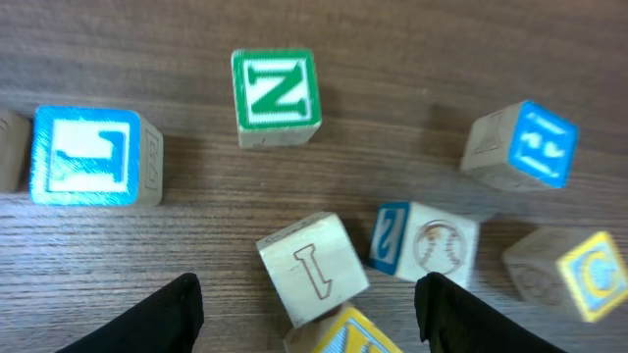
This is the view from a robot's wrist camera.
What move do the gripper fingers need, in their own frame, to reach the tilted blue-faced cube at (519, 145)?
3.4 in to the right, 1.0 in up, 2.1 in forward
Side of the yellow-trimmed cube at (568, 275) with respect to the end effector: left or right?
Right
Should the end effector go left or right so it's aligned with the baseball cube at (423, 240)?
Right
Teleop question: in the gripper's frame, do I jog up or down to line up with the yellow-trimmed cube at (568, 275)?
Down
